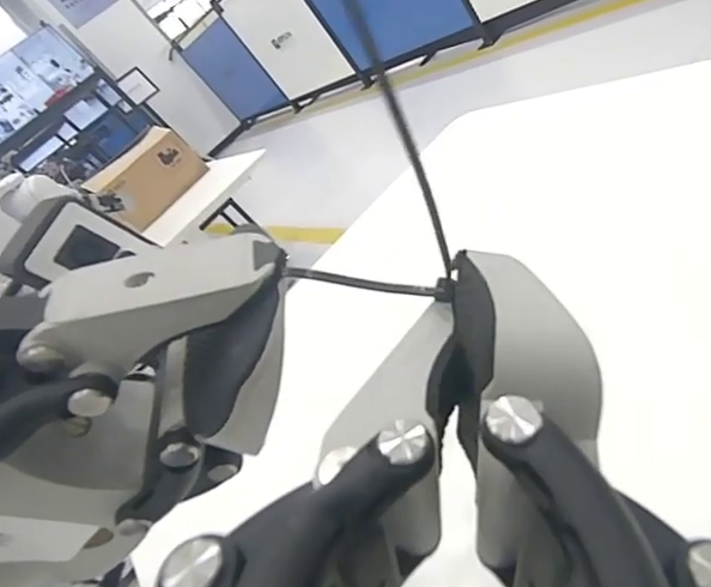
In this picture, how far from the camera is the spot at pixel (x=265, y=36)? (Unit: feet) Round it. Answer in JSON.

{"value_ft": 14}

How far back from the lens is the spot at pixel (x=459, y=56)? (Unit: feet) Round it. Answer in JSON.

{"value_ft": 10}

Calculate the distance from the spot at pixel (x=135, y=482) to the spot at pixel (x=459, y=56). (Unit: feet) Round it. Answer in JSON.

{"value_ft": 11}

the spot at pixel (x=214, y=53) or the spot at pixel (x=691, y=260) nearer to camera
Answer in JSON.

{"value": "spot at pixel (x=691, y=260)"}

